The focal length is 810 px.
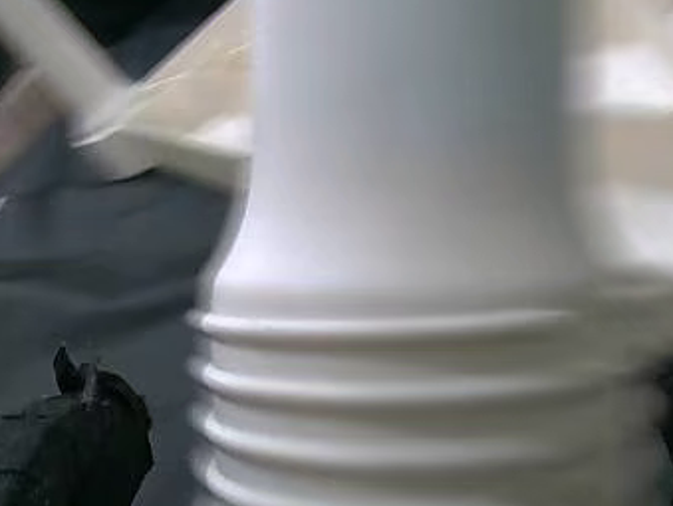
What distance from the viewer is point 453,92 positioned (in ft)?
0.250

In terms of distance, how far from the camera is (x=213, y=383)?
8.4 centimetres

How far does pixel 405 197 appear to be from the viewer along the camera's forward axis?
0.245ft

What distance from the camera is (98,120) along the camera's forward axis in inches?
21.67

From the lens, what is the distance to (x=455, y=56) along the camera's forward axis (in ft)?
0.251

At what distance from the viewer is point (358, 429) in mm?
72

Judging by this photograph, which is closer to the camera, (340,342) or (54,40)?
(340,342)

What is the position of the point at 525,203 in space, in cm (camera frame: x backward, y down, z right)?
(-7.3, -0.4, 1.7)

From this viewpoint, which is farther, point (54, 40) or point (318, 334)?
point (54, 40)

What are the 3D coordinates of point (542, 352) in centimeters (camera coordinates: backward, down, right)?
(-7.2, 0.9, 1.9)

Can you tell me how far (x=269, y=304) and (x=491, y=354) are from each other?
22 mm

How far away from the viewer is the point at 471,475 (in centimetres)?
7.0

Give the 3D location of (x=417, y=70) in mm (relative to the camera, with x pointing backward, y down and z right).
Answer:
(-77, -17, 8)

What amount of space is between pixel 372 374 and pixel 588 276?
0.069 feet

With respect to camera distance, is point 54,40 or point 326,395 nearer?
point 326,395

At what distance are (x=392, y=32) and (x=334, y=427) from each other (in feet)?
0.123

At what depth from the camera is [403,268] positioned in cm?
7.3

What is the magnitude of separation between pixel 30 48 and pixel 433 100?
52.1 cm

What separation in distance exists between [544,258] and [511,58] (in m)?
0.020

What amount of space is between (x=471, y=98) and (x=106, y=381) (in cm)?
5.5

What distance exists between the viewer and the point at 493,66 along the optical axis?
3.02 inches
